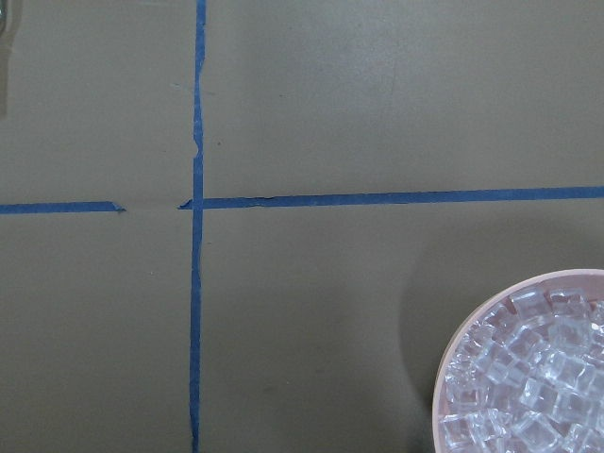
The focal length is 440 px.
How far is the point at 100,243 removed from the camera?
0.427m

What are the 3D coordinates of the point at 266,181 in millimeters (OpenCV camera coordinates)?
(-35, -41, 413)

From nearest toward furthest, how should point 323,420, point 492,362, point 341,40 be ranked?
1. point 492,362
2. point 323,420
3. point 341,40

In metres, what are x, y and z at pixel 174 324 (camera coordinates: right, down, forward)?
(-0.122, 0.094, 0.412)

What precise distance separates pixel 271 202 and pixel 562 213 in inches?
10.18

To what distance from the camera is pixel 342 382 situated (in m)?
0.390

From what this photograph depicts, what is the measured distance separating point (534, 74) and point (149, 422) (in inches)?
18.74

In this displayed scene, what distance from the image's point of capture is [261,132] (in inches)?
16.43

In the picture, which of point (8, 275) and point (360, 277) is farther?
point (8, 275)

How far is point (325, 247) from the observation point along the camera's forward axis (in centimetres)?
40.2

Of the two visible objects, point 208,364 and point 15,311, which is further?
point 15,311

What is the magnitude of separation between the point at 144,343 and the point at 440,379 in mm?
272

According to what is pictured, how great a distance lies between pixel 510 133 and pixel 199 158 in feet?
0.944

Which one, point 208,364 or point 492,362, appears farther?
point 208,364

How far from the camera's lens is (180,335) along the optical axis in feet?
1.347

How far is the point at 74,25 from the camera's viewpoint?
17.70 inches

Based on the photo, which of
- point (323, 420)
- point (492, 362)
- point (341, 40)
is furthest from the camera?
point (341, 40)

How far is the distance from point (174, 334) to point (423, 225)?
25.3 centimetres

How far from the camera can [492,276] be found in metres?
0.382

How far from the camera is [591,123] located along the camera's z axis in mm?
383

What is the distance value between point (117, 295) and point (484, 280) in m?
0.341

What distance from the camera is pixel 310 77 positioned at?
16.38 inches

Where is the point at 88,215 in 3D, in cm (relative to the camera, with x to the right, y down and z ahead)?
(-21.2, -0.9, 43.1)
